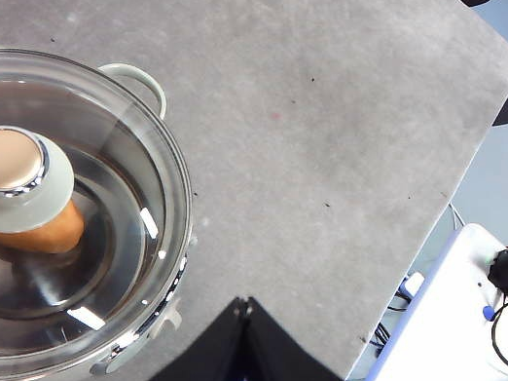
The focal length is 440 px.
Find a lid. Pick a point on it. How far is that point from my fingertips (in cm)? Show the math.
Where the fingertips would meet: pixel (243, 312), depth ~ 13.3 cm
Lid: pixel (13, 314), depth ~ 36.0 cm
Forward = object depth - fingertip depth = 36.0 - 13.3 = 22.7 cm
Right of the fingertips ~ -18.7 cm
Down from the fingertips ~ 4.7 cm
Distance = sqrt(forward**2 + right**2 + down**2) = sqrt(22.7**2 + (-18.7)**2 + 4.7**2) = 29.8 cm
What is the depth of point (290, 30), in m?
0.625
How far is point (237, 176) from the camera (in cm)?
51.9
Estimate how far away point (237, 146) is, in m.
0.534
